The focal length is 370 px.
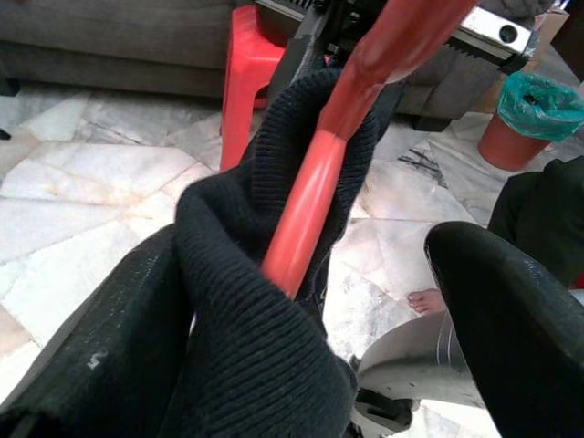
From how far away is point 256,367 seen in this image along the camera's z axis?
0.061 m

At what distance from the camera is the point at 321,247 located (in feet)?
0.302

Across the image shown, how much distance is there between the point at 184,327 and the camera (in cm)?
7.6

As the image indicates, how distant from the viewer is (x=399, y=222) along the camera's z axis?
3.684 feet

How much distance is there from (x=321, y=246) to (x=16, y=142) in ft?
4.001

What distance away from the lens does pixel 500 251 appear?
76 mm

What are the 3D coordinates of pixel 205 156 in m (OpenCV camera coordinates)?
(-0.264, -0.179, 1.081)

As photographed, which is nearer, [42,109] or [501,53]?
[501,53]

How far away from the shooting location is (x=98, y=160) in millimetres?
1013

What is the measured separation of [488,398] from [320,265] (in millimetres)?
49

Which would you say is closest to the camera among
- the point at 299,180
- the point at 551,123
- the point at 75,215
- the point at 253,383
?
the point at 253,383

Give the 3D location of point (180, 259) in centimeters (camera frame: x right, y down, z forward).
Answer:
(-2.3, 0.8, 7.3)

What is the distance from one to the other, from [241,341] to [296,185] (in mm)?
35

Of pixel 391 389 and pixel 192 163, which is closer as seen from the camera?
pixel 391 389

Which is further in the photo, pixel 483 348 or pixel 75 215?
pixel 75 215

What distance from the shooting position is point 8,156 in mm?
980

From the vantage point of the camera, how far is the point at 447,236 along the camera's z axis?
3.68 inches

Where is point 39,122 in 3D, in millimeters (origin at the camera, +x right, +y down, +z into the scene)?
(-743, -274, 1060)

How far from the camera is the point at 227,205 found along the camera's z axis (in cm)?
8.9

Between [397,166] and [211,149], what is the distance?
2.081 feet

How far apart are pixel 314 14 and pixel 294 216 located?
0.098 m

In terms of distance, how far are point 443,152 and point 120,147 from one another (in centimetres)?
109.9

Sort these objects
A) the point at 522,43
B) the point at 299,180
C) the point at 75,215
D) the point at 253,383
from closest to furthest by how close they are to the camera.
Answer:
the point at 253,383 < the point at 299,180 < the point at 522,43 < the point at 75,215
